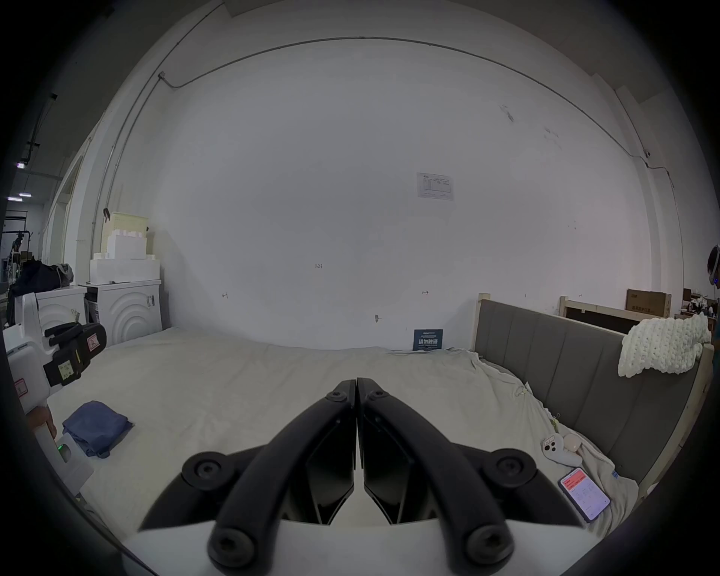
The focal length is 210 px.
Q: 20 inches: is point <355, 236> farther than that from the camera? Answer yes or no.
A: yes
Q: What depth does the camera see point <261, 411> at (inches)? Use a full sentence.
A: Along the camera's viewing axis, point <261, 411> is 21.1 inches out.
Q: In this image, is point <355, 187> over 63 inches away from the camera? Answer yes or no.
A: no
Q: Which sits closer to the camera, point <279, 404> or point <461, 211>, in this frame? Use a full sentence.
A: In the comparison between point <279, 404> and point <461, 211>, the closer to the camera is point <279, 404>.
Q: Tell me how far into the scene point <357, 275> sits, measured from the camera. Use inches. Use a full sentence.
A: The range from the camera to point <357, 275> is 47.0 inches.
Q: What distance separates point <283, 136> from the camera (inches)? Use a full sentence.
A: From the lens, point <283, 136> is about 44.5 inches away.
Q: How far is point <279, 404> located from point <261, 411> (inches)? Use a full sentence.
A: A string stretched from point <279, 404> to point <261, 411> would measure 2.6 inches.
